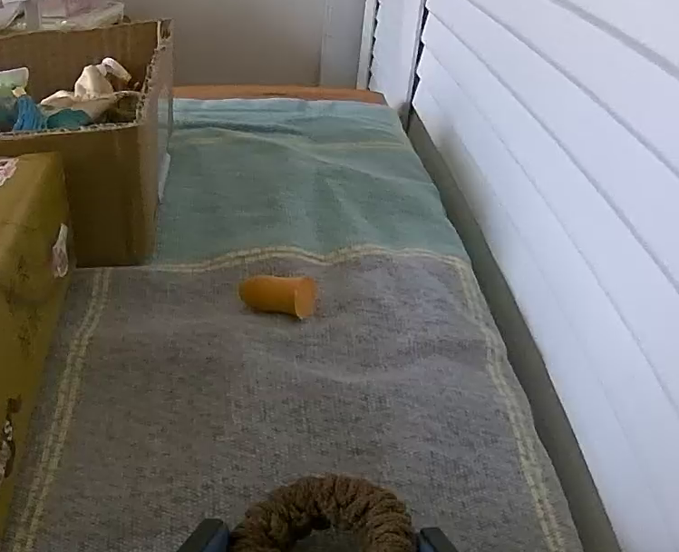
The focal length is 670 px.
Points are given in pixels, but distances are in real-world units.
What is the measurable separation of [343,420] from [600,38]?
0.154 m

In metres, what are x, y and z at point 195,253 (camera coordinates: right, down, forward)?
(-0.059, -0.010, 0.275)

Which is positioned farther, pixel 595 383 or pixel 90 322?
pixel 90 322

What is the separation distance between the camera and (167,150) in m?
0.332

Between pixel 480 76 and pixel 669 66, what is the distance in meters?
0.176

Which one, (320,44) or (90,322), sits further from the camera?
(320,44)

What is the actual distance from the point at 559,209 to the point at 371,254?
0.077 metres

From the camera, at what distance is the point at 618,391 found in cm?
19.7

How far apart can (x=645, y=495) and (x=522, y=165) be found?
6.04 inches

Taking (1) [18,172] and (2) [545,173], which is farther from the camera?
(2) [545,173]

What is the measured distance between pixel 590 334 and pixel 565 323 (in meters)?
0.020

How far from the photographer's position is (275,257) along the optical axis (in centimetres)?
26.9

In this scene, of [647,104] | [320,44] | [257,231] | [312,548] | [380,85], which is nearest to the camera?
[312,548]

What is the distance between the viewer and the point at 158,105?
0.282 m

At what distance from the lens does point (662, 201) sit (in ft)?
0.582

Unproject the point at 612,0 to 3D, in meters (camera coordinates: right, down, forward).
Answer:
(0.090, -0.095, 0.201)

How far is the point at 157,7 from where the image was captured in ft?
2.961

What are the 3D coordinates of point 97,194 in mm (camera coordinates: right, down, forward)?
(-91, -33, 245)

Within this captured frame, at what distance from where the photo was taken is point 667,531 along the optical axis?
161 millimetres

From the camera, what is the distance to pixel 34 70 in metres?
0.333

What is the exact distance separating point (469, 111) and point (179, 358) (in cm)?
21.9

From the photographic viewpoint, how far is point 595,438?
207 millimetres

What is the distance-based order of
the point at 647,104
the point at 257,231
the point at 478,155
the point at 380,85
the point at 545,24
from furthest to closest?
the point at 380,85 → the point at 478,155 → the point at 257,231 → the point at 545,24 → the point at 647,104
